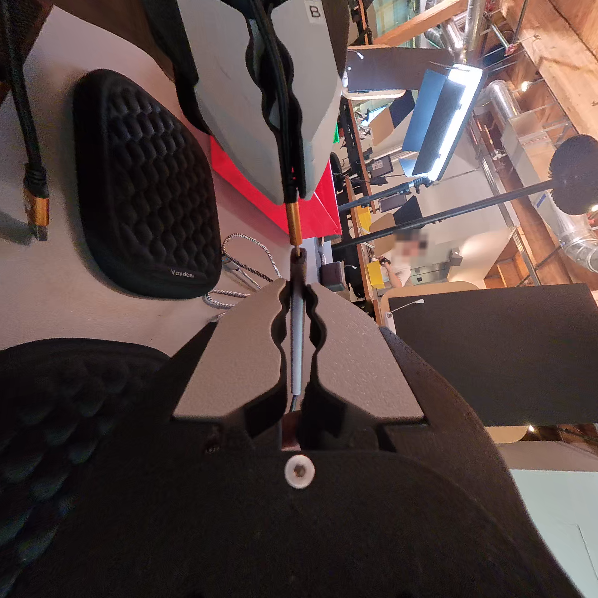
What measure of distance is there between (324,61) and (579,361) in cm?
73.2

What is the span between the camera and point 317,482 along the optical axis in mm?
49

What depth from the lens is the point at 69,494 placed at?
0.12m

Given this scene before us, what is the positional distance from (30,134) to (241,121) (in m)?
0.12

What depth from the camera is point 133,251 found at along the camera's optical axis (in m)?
0.18

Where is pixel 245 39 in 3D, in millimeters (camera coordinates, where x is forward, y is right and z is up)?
(107, -23, 111)

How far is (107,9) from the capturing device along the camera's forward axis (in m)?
0.14

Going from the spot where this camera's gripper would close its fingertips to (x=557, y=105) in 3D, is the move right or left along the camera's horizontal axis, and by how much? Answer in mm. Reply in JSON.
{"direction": "right", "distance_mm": 3336}

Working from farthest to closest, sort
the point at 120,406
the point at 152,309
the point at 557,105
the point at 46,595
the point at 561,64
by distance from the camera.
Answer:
the point at 557,105, the point at 561,64, the point at 152,309, the point at 120,406, the point at 46,595

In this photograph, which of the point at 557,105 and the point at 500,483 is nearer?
the point at 500,483

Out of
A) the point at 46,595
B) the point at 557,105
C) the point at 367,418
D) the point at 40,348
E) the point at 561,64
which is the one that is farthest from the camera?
the point at 557,105

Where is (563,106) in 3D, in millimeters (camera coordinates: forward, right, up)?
(2850, 3009, 2184)

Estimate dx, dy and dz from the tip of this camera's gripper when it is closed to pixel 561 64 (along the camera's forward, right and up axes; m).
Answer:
(2.776, 3.059, 2.717)

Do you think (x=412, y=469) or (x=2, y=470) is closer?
(x=412, y=469)

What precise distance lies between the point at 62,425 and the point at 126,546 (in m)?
0.13

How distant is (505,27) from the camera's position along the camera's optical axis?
364.6cm

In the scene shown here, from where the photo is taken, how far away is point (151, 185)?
0.20 m

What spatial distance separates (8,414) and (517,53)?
6.46 m

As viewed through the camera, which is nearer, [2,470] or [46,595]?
[46,595]

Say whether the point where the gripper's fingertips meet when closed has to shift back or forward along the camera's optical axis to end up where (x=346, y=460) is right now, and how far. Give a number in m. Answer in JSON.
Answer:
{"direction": "back", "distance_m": 0.093}

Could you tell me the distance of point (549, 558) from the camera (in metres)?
0.04

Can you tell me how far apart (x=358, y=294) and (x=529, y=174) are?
8.890ft

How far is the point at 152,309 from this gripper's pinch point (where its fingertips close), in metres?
0.14

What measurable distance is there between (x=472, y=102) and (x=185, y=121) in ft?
2.54

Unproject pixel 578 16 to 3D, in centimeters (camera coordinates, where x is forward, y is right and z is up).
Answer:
(289.5, 322.5, 325.8)

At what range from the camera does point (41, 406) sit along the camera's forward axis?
12.2 centimetres

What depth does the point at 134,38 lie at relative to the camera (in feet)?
0.50
